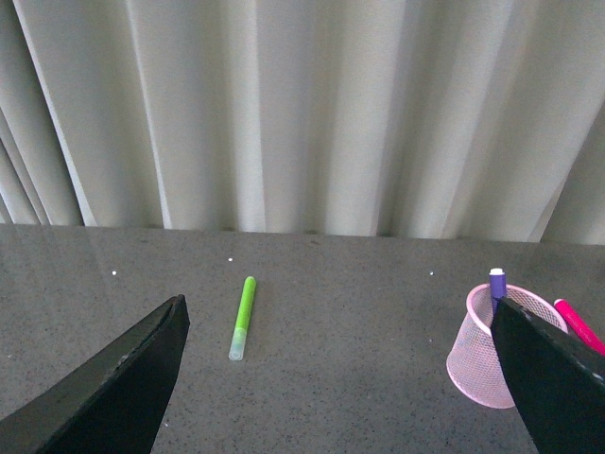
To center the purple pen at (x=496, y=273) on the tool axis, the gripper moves 7.7 inches right and 6.5 inches down.
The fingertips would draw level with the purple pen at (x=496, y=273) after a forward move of 9.5 inches.
